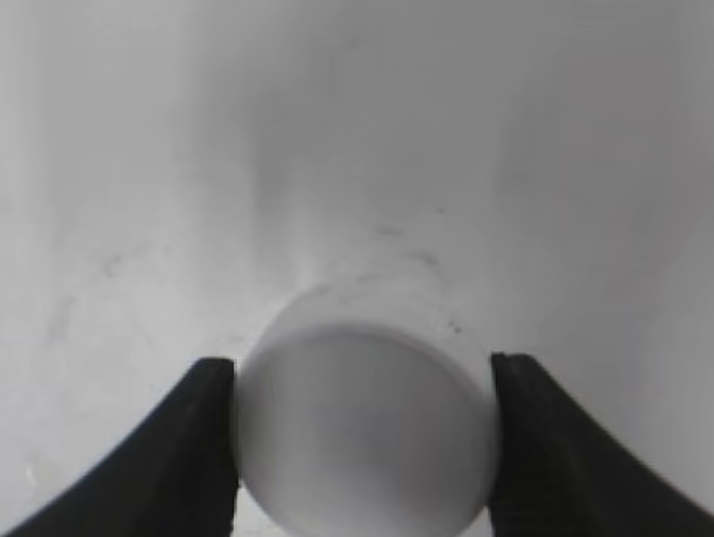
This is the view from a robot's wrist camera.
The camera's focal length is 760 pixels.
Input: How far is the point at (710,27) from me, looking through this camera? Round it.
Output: I'd estimate 13 centimetres.
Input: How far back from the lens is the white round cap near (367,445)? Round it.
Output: 10 centimetres.
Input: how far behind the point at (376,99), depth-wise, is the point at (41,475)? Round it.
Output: Roughly 3 centimetres farther from the camera.
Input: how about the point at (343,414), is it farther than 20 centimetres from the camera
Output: no
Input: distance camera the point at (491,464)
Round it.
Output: It's roughly 11 centimetres from the lens.
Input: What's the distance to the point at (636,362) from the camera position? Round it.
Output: Roughly 15 centimetres from the viewpoint.
